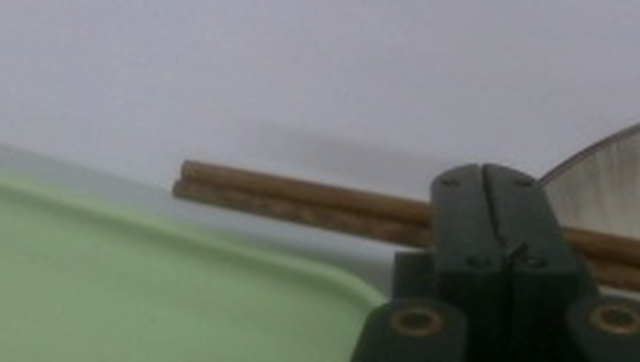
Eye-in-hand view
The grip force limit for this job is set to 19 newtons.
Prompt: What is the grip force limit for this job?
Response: The grip force limit is 19 newtons.

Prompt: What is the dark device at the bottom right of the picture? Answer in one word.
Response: Gripper

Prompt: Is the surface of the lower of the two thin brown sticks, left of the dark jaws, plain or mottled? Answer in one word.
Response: Mottled

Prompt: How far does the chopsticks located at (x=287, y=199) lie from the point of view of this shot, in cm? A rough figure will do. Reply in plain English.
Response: 16 cm or so.

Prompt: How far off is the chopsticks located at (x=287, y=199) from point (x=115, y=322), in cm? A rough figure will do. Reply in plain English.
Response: Just about 6 cm.

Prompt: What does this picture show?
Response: Two brown chopsticks are held over a pale surface, with a light green item with a rounded corner at the lower left and part of a round greyish object at the right edge.

